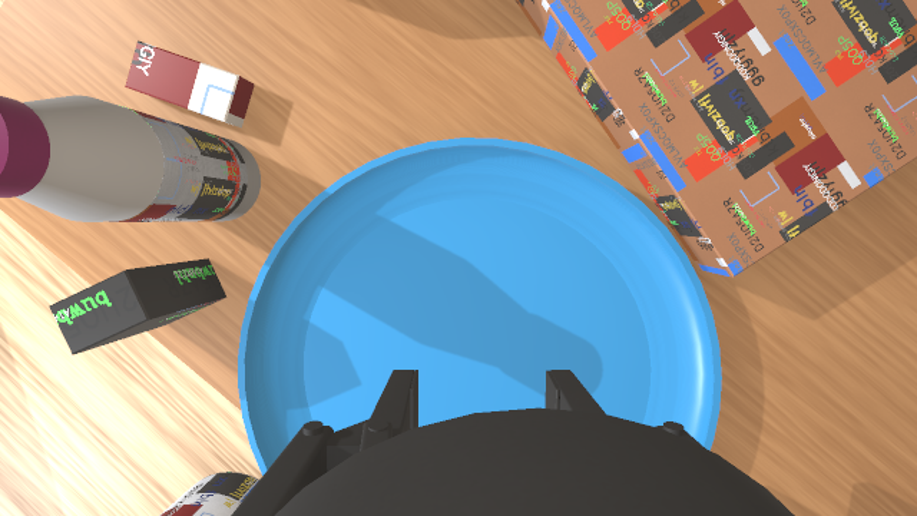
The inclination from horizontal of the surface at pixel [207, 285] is 90°.
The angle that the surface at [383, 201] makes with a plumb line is 69°.
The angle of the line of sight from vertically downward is 6°.
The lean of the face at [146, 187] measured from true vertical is 0°.
